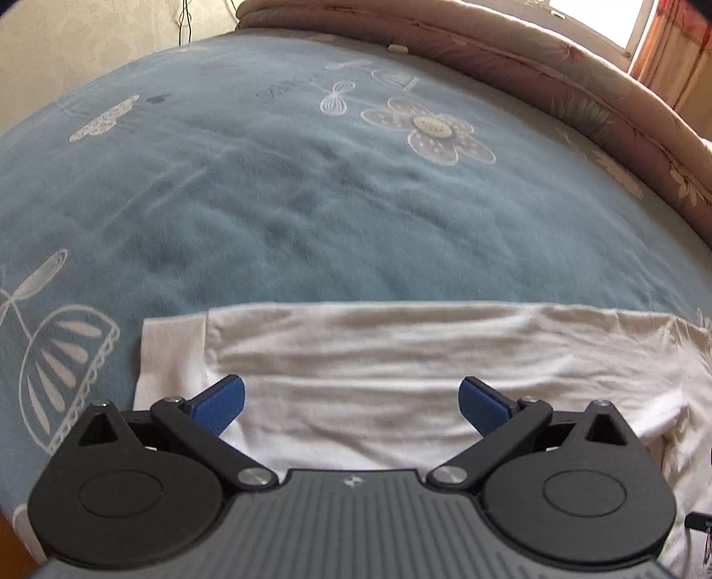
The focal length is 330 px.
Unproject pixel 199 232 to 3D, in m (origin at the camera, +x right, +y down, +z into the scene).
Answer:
(-0.112, -0.050, 0.221)

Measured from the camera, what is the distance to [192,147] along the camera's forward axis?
11.02 inches

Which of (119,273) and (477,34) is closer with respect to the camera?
(119,273)

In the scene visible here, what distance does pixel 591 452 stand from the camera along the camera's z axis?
0.059 metres

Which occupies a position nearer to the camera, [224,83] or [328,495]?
[328,495]

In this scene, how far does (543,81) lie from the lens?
562mm

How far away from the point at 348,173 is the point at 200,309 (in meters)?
0.176

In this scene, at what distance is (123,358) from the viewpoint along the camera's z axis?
16.3cm

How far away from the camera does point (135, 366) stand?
0.162 metres

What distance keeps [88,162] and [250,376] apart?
323 mm

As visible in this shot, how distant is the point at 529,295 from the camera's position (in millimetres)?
236

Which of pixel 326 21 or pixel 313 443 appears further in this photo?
pixel 326 21

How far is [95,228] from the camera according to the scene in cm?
20.9

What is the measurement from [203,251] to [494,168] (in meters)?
0.328

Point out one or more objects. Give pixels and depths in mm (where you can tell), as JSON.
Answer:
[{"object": "blue bed cover", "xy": [311, 200], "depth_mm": 256}, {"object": "pale wall", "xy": [89, 31]}, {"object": "rolled pink quilt", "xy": [578, 93], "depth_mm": 535}, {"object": "white sleeve", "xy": [400, 356], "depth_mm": 189}, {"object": "window", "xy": [596, 17]}]

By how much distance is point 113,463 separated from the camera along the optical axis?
0.054 meters

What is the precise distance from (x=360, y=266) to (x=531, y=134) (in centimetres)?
46.1

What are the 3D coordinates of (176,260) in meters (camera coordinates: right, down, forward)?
(-0.121, -0.027, 0.205)
